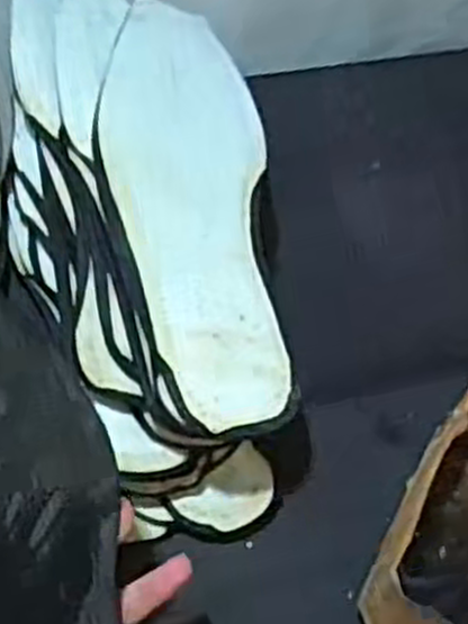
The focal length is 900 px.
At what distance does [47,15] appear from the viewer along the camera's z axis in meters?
0.518

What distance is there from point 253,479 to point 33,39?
0.270 m

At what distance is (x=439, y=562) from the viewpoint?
0.427 meters

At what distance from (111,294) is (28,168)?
0.109 m

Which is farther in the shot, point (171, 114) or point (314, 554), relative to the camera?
point (171, 114)

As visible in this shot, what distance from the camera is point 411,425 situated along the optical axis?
0.472m

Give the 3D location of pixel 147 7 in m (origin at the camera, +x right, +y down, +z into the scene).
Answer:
(-0.052, -0.176, 0.545)

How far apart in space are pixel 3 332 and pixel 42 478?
0.178 ft

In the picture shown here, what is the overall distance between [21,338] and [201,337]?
108 millimetres

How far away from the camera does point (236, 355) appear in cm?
40.1

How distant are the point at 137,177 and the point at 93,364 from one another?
0.102 meters

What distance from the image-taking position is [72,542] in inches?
12.58

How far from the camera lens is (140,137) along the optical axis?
46.9 centimetres

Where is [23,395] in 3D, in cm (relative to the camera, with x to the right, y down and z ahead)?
(-7.5, 3.0, 31.3)

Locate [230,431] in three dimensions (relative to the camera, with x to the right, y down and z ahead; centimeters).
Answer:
(-0.2, 5.1, 37.8)

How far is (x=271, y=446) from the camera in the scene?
0.461 metres

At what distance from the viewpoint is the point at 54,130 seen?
0.471 metres

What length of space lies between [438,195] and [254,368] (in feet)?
0.764

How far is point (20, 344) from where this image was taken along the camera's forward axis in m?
0.313
